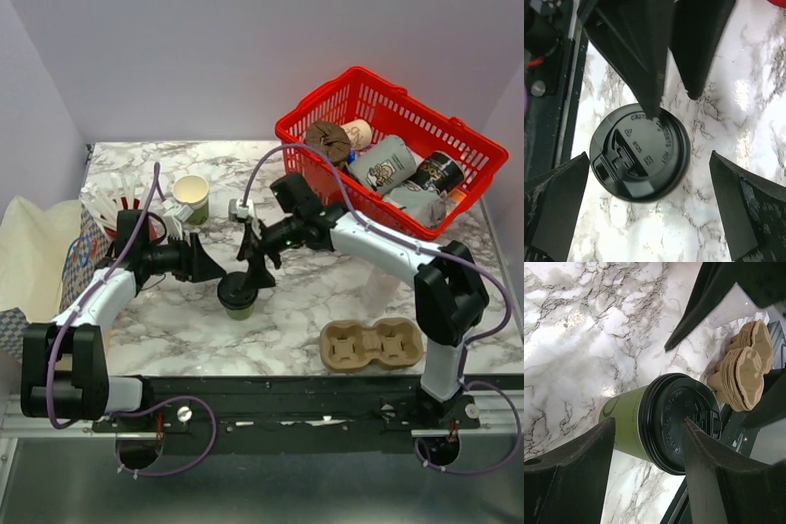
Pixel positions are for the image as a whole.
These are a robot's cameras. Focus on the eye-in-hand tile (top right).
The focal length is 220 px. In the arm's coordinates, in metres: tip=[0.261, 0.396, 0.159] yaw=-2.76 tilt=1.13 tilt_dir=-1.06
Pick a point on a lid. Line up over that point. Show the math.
Lid: pixel (639, 155)
Where the gripper would land: (657, 163)
Gap right in the picture ≈ -0.015 m
Gap up in the picture ≈ 0.007 m
Picture right, in the arm's axes = (cos(yaw), sin(yaw)) = (cos(-2.76), sin(-2.76)) = (-0.928, -0.372)
Picture up, in the arm's axes = (-sin(yaw), cos(yaw)) = (0.372, -0.928)
Move = gap right * picture right + gap up * picture up = -0.015 * (-0.928, -0.372) + 0.007 * (0.372, -0.928) = (0.017, -0.001) m
New position = tip + move = (0.261, 0.396) + (0.017, -0.001) = (0.278, 0.395) m
Length of the move = sqrt(0.017^2 + (-0.001)^2) = 0.017 m
Already lined up (within 0.02 m)? 0.017 < 0.02, so yes
